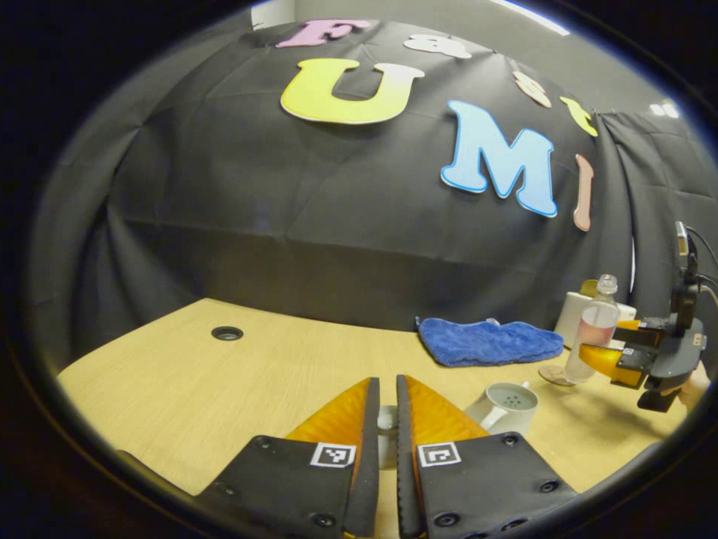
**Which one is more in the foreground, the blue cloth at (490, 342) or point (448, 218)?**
Closer: the blue cloth at (490, 342)

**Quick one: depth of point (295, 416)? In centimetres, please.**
Close to 20.7 centimetres.

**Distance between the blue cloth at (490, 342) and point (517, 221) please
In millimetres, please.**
About 360 millimetres, straight-line.

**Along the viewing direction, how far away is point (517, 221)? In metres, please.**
About 0.514 metres from the camera.

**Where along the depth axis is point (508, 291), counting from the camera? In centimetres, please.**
Roughly 54.5 centimetres from the viewpoint.

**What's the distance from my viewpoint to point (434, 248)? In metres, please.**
Approximately 0.513 metres.

